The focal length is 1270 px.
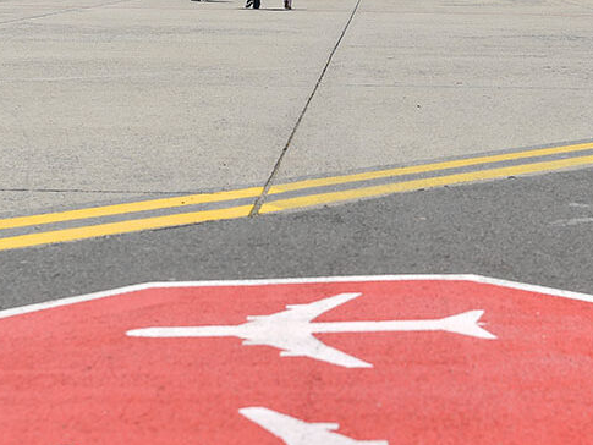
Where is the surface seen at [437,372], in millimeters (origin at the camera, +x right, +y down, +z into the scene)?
(344, 365, 3099)

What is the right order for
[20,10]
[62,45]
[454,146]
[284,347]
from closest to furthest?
[284,347] → [454,146] → [62,45] → [20,10]

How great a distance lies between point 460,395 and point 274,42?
10592 millimetres

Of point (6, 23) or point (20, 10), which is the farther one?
point (20, 10)

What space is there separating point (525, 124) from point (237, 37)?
265 inches

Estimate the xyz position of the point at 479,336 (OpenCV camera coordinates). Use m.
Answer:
(0.49, 0.31, 3.38)

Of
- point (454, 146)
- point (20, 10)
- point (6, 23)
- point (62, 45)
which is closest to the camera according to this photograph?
point (454, 146)

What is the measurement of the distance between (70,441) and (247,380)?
50 cm

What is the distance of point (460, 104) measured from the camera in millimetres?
8467

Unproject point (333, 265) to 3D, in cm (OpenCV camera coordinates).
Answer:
(12, 14, 423)

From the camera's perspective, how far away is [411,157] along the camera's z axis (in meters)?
6.42

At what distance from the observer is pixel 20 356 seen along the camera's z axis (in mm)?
3300

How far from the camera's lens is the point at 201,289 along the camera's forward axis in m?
3.94

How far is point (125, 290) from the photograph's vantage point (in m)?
3.94

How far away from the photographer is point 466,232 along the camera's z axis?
4.70 meters

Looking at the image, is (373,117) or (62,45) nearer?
(373,117)

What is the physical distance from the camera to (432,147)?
673 cm

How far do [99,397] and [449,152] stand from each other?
3.89 meters

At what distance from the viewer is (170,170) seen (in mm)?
6061

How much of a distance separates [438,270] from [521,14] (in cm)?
1594

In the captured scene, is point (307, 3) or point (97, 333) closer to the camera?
point (97, 333)

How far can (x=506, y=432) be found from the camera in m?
2.69

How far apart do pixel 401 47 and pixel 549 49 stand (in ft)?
5.04
